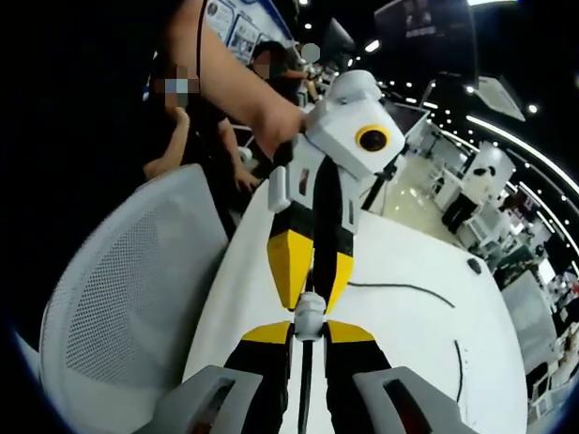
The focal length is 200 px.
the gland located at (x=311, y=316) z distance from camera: 10.8 centimeters
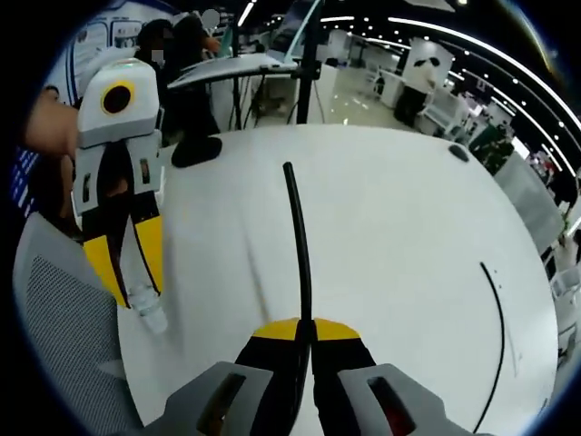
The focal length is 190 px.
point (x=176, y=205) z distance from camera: 23.5 centimeters
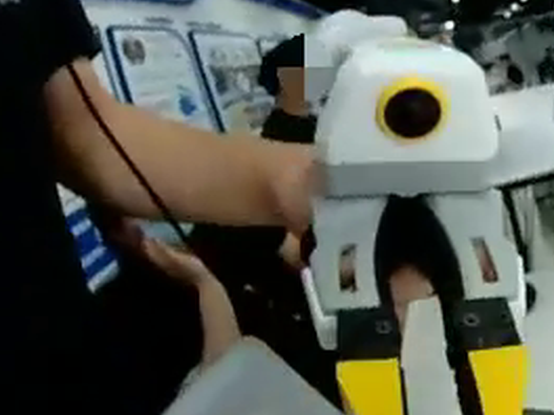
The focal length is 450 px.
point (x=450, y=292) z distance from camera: 16.0 centimeters
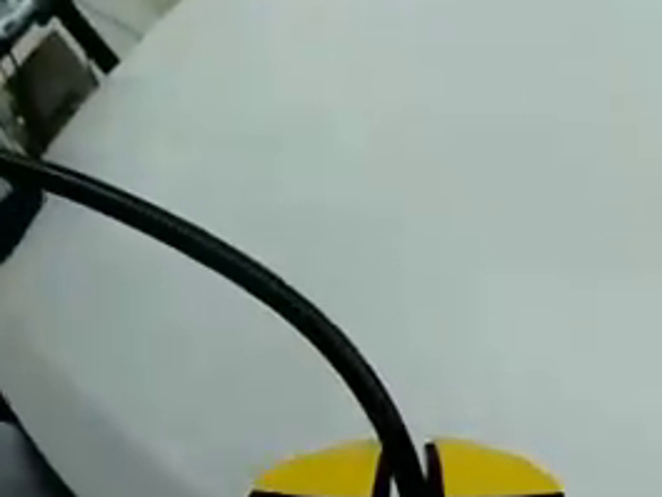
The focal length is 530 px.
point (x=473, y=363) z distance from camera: 21.7 centimeters
